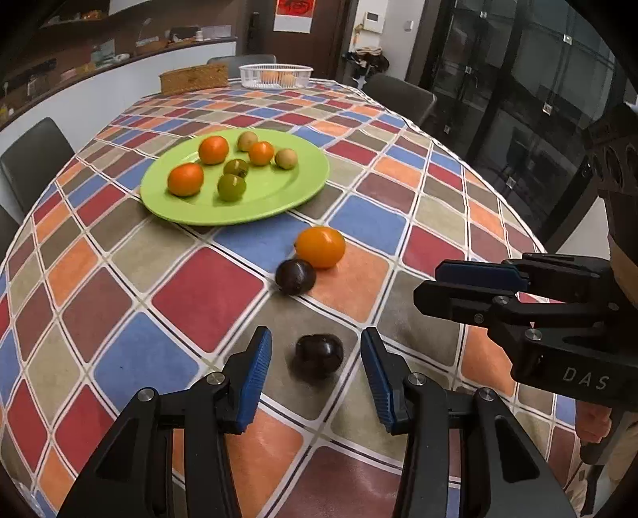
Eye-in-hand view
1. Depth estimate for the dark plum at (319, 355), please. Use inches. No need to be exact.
5 in or so.
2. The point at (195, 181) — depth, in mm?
Its depth is about 211 mm.
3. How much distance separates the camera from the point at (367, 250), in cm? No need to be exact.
Looks like 22 cm.
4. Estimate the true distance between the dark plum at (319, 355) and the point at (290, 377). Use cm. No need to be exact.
Best guess: 3 cm.
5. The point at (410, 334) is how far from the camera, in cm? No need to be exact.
17 cm or so.
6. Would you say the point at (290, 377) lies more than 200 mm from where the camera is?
no
